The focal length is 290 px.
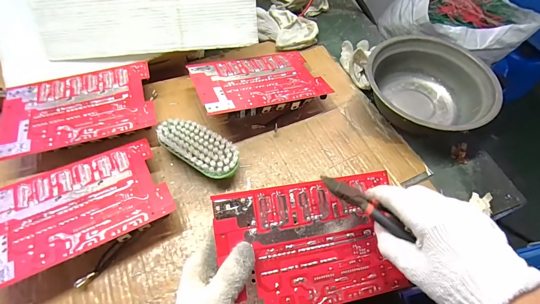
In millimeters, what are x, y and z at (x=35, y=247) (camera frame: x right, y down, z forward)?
(-241, 98, 297)

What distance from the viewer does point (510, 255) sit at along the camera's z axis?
8.83 inches

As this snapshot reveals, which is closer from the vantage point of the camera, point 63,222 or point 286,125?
point 63,222

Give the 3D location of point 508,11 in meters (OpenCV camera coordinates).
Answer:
(0.656, -0.386, 0.796)

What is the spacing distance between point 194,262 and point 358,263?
171mm

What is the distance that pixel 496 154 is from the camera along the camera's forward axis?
4.750 feet

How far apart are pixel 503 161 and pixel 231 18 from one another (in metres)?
1.582

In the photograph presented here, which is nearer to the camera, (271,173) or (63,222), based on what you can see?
(63,222)

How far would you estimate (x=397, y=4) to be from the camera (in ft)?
2.774

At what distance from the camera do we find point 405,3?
81.1cm

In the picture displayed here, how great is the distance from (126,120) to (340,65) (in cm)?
36.7

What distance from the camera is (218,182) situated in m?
0.397

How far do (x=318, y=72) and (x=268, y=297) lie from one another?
0.375 metres

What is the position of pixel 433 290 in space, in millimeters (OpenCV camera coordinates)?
(127, 107, 224)

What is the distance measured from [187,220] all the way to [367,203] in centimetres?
22.3

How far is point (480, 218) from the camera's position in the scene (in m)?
0.243

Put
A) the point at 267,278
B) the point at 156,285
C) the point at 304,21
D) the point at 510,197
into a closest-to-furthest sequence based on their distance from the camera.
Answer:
the point at 267,278 < the point at 156,285 < the point at 510,197 < the point at 304,21

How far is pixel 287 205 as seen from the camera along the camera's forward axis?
30.3 centimetres

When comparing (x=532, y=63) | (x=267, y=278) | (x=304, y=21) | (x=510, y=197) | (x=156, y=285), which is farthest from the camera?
(x=532, y=63)

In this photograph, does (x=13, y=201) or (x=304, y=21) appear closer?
(x=13, y=201)

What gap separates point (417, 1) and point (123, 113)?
77.0 centimetres

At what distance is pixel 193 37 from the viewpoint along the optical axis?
452 millimetres

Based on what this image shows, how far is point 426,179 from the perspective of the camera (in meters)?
0.413
